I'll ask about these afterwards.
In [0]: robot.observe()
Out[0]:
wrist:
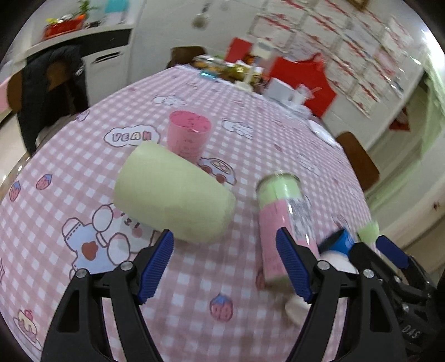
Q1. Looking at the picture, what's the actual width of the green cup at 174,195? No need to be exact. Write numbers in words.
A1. Seventy-one millimetres.

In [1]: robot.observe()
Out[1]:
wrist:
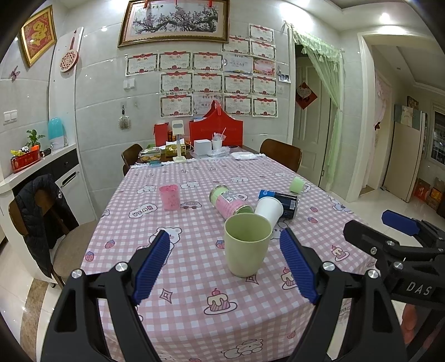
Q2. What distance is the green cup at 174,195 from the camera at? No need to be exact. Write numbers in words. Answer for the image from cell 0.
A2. One hundred thirty-five millimetres.

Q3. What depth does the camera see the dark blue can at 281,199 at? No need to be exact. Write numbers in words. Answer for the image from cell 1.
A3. Four hundred forty-six millimetres.

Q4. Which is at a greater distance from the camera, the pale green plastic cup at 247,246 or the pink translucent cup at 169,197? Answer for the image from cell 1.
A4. The pink translucent cup.

